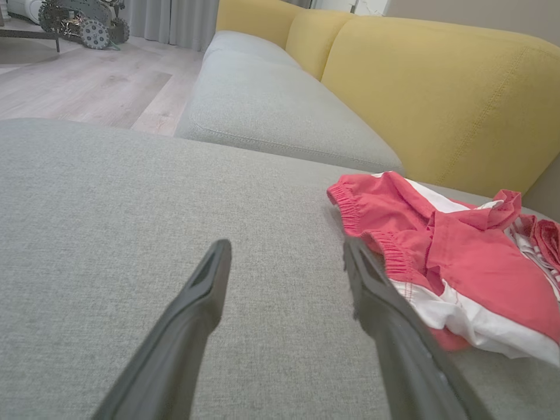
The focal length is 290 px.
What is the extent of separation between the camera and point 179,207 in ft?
0.90

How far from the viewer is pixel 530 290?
0.730 ft

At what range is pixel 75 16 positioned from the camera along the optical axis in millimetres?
2205

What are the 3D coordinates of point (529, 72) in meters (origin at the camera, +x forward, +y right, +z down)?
(0.566, 0.516, -0.286)

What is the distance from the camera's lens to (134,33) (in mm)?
3032

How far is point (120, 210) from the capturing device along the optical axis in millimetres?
252

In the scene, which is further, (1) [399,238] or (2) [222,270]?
(1) [399,238]

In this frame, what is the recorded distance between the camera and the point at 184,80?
2095 millimetres

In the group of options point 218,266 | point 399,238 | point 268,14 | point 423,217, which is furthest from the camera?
point 268,14

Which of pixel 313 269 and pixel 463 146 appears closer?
pixel 313 269

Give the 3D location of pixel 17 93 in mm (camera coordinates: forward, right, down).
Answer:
(1254, -1173, -521)

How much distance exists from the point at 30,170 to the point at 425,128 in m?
0.80

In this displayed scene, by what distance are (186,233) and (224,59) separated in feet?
3.68

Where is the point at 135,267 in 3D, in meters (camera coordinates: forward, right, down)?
(0.207, -0.106, 0.042)

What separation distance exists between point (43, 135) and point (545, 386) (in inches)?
22.46

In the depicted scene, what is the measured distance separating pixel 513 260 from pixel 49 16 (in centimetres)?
317.3

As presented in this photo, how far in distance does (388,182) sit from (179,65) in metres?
2.57

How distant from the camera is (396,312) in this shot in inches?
2.85

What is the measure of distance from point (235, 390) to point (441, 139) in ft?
2.41

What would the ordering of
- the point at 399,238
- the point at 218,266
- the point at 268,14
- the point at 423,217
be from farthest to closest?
1. the point at 268,14
2. the point at 423,217
3. the point at 399,238
4. the point at 218,266

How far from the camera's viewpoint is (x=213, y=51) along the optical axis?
1.48 metres

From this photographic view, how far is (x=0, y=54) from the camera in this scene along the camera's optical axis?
1601 millimetres

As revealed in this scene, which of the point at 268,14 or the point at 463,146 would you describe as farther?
the point at 268,14
